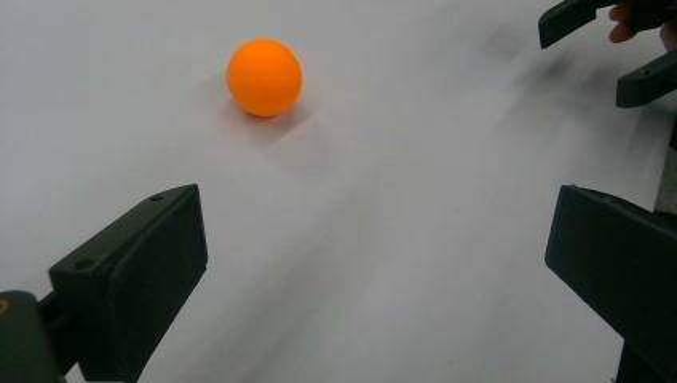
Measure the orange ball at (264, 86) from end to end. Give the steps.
Real span: about 4.0 cm
Endpoints: (264, 39), (264, 115)
Span in the image = 115 - 39 = 76 px
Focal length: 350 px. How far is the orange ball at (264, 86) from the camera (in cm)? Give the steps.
Distance from the camera = focal length * real span / span in the image = 350 * 4.0 / 76 = 18.4 cm
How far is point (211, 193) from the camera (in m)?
0.170
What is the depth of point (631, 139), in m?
0.257
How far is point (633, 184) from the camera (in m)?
0.232
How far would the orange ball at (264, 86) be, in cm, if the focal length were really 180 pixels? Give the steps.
Distance from the camera = focal length * real span / span in the image = 180 * 4.0 / 76 = 9.5 cm
